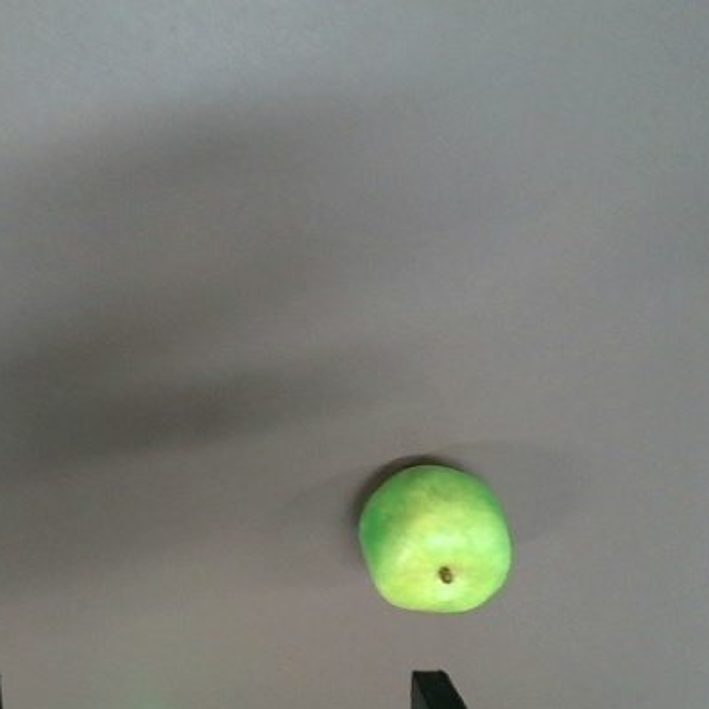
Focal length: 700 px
<question>How wide must the gripper open to fit around the small round bright green apple at 434,527?</question>
<answer>7.8 centimeters</answer>
